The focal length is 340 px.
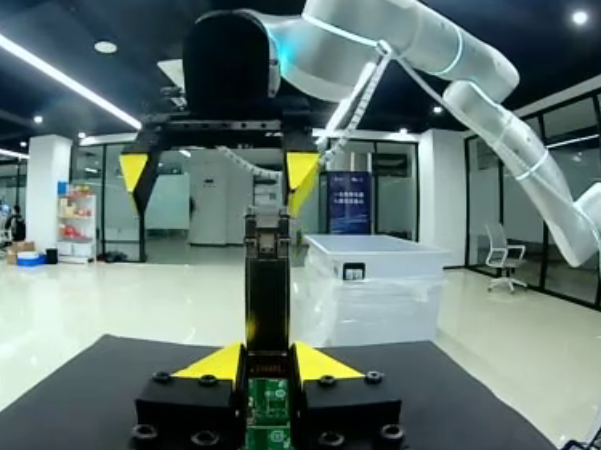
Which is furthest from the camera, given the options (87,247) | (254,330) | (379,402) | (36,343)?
(87,247)

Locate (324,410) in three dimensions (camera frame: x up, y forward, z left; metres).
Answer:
(-0.044, 0.071, -0.006)

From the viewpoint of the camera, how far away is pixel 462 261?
511.9cm

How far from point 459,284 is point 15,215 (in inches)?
302.10

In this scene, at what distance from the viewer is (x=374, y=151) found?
5.383 metres

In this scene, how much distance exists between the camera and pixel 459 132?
207.95 inches

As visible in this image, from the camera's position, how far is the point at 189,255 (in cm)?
522.7

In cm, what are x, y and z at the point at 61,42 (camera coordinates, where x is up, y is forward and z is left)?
(188.2, 243.5, 241.5)

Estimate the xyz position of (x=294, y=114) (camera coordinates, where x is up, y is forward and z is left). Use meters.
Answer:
(0.084, 0.247, 0.004)

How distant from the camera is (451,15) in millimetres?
2330

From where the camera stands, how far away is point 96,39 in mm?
2546

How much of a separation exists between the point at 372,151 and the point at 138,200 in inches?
217.29

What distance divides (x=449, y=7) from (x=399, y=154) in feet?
10.926

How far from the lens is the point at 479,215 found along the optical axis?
16.605 ft

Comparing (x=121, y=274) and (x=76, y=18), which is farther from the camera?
(x=121, y=274)

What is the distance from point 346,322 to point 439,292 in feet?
2.533

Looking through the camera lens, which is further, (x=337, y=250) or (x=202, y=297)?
(x=202, y=297)

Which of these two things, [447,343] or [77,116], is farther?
[77,116]

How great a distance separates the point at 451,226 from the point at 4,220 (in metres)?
7.859

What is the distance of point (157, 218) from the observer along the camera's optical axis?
522.5cm

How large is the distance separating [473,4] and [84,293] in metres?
4.890

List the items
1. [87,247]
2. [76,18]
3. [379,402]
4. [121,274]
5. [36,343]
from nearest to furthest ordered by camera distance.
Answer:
[379,402]
[36,343]
[76,18]
[121,274]
[87,247]

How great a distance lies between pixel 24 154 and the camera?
4.738 metres
